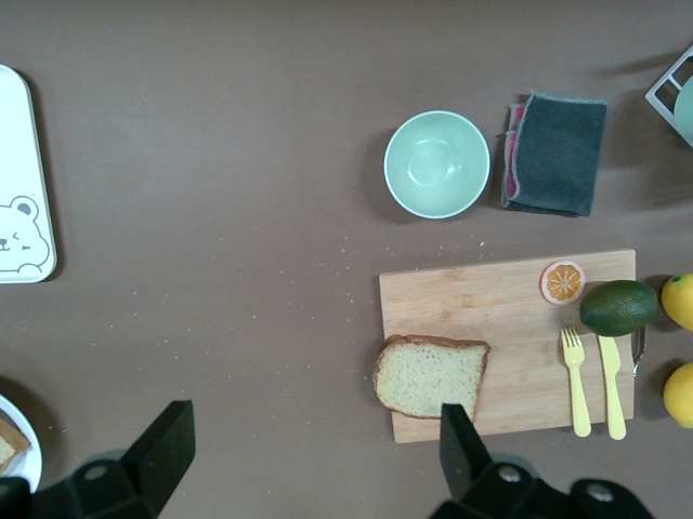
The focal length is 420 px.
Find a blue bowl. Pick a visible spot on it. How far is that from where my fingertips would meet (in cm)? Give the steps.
Where the fingertips would meet: at (321, 413), depth: about 16.4 cm
Blue bowl: at (436, 156), depth: about 50.9 cm
Forward = object depth - fingertip depth = 50.9 - 16.4 = 34.5 cm
Right of the fingertips: about 11.7 cm
Down from the fingertips: about -18.8 cm
Distance = sqrt(forward^2 + right^2 + down^2) = sqrt(34.5^2 + 11.7^2 + (-18.8)^2) = 41.0 cm
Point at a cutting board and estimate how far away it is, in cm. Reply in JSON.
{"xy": [492, 303], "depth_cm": 54.2}
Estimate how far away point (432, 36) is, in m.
0.502
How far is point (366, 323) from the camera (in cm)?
56.3
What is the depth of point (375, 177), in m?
0.530
